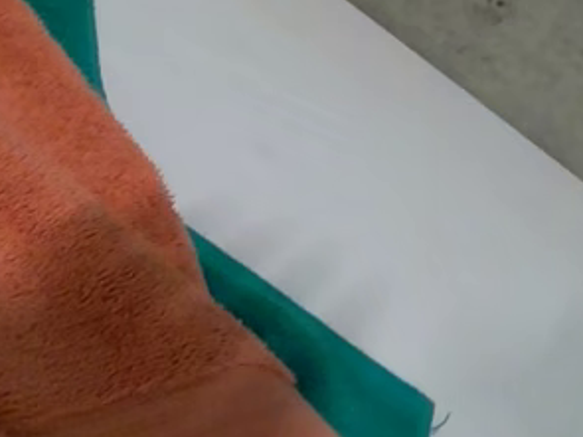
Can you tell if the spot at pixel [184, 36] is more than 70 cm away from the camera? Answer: no
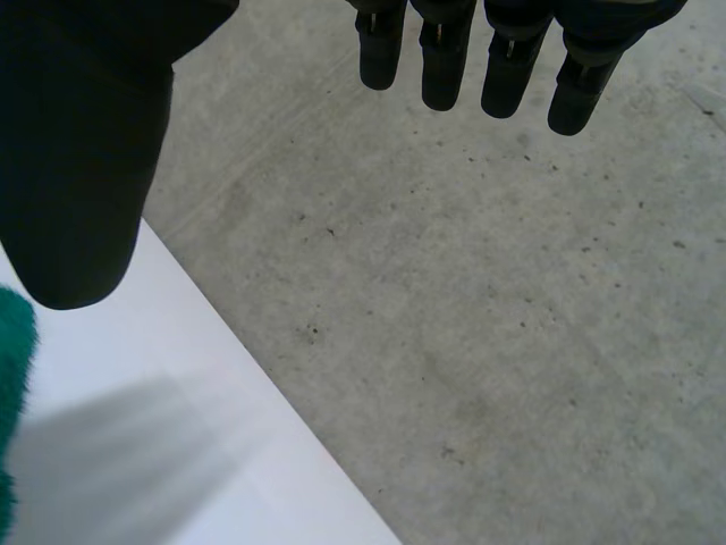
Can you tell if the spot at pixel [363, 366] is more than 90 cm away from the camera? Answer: no
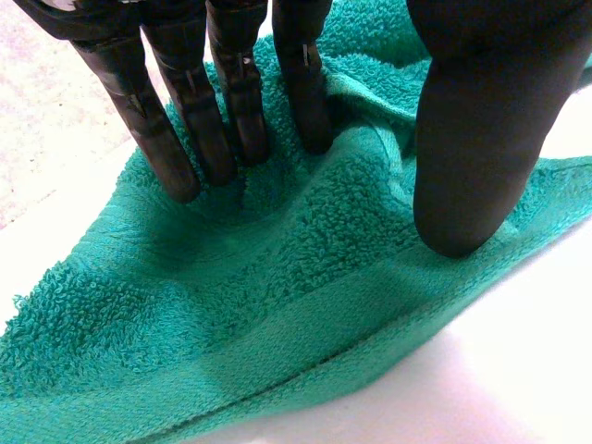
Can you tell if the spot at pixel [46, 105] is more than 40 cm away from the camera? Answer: yes
